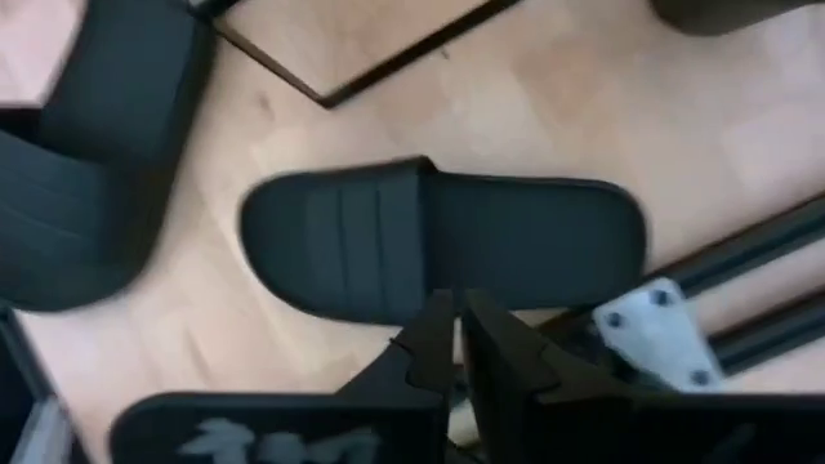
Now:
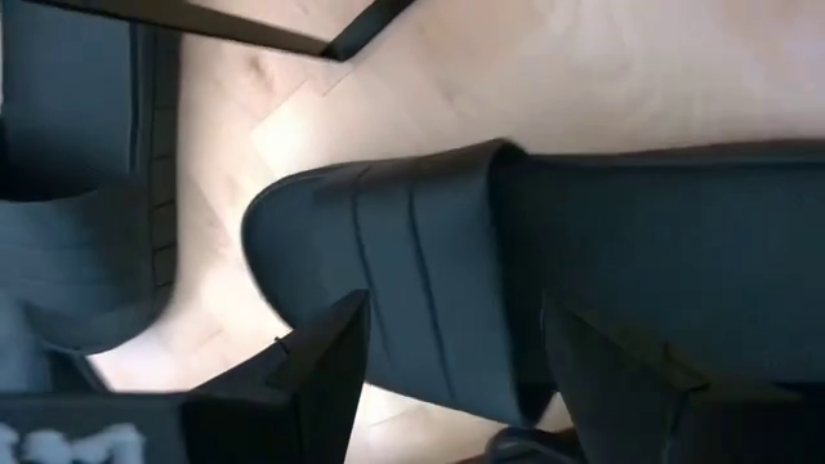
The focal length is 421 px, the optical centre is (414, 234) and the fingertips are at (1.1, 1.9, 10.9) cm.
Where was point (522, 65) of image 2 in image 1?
[437, 128]
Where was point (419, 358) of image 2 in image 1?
[367, 298]
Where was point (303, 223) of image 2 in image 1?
[294, 202]
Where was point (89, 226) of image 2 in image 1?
[109, 188]
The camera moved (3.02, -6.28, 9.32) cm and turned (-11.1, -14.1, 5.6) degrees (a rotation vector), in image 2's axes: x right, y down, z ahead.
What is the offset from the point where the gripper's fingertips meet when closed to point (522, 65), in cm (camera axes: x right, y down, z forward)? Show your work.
Match in image 1: (437, 128)
Lens distortion: small
With the camera's turn undone = (437, 128) rotated by (11.1, 14.1, -5.6) degrees = (534, 21)
Shift in y = 21 - 65 = -44 px
Pixels from centre = 21 - 234 = -213 px
Depth = (focal length * move down - pixels from centre * move ahead) / shift = (421 * (-6.28) - (-213) * 9.32) / (-44) = (-2643.88 - (-1985.16)) / (-44) = -658.72 / (-44) = 15.0 cm
Right of the camera = (x - centre x) * depth / focal length = (522 - 414) * 15.0 / 421 = 3.8 cm
Down from the camera = (y - centre y) * depth / focal length = (65 - 234) * 15.0 / 421 = -6.0 cm
Offset = (right, down, depth) - fingertips = (3.8, -6.0, 15.0) - (1.1, 1.9, 10.9) = (2.7, -7.9, 4.1) cm
Would the fingertips close on that exact spot? no
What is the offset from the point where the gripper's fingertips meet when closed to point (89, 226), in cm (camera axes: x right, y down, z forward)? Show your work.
Match in image 1: (109, 188)
Lens distortion: small
With the camera's turn undone = (109, 188) rotated by (11.1, 14.1, -5.6) degrees = (233, 137)
Shift in x = 233 - 89 = 144 px
Pixels from centre = 233 - 414 = -181 px
Depth = (focal length * move right - pixels from centre * move ahead) / shift = (421 * 3.02 - (-181) * 9.32) / 144 = (1271.42 - (-1686.92)) / 144 = 2958.34 / 144 = 20.5 cm
Right of the camera: about -16.0 cm
Down from the camera: about -0.4 cm
Offset = (right, down, depth) - fingertips = (-16.0, -0.4, 20.5) - (1.1, 1.9, 10.9) = (-17.1, -2.3, 9.6) cm
Would the fingertips close on that exact spot? no
